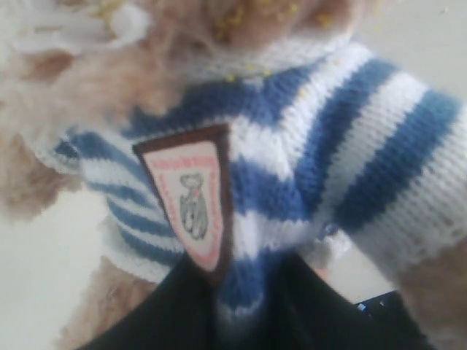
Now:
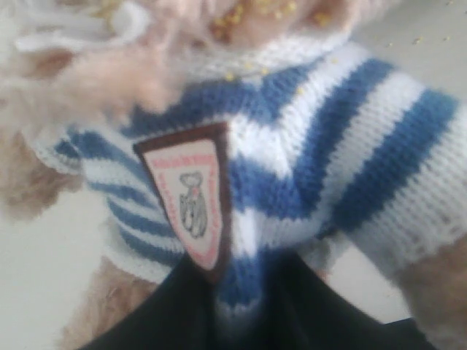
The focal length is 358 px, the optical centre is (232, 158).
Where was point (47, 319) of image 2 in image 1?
[47, 325]
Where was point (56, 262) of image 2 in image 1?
[46, 271]
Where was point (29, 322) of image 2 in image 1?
[32, 330]
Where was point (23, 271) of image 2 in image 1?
[16, 282]
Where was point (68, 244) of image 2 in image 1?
[54, 252]
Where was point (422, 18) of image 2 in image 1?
out of view
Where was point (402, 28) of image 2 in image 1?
out of view
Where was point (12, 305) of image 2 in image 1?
[12, 315]
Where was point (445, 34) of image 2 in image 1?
out of view
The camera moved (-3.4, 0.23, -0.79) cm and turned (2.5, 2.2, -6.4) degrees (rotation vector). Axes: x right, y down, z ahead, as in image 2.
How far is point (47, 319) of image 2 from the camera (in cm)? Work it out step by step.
Match in image 1: (47, 325)
Lens distortion: small
Corrected for the turn = (47, 325) rotated by (-2.5, -2.2, 6.4) degrees = (6, 325)
Parallax in x = 6 - 47 = -41 px
Pixels from centre = 6 - 232 = -226 px
Depth = (focal length * move right - pixels from centre * move ahead) / parallax = (358 * (-3.4) - (-226) * (-0.79)) / (-41) = (-1217.2 - 178.54) / (-41) = -1395.74 / (-41) = 34.0 cm
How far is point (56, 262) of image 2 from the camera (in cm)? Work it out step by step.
Match in image 1: (46, 271)
Lens distortion: small
Corrected for the turn = (46, 271) rotated by (-2.5, -2.2, 6.4) degrees = (13, 268)
Parallax in x = 13 - 56 = -43 px
Pixels from centre = 13 - 232 = -219 px
Depth = (focal length * move right - pixels from centre * move ahead) / parallax = (358 * (-3.4) - (-219) * (-0.79)) / (-43) = (-1217.2 - 173.01) / (-43) = -1390.21 / (-43) = 32.3 cm
